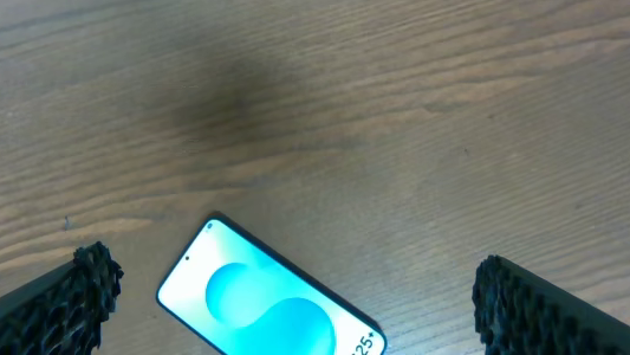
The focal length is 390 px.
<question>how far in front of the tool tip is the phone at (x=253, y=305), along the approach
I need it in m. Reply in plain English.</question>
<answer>In the gripper's forward direction, the gap from the tips to the phone at (x=253, y=305) measures 0.124 m.</answer>
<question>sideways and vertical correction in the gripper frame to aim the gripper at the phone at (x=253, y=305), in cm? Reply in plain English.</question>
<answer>To line the gripper up with the phone at (x=253, y=305) in its own frame, it should move 2.9 cm to the left and 15.3 cm down.</answer>
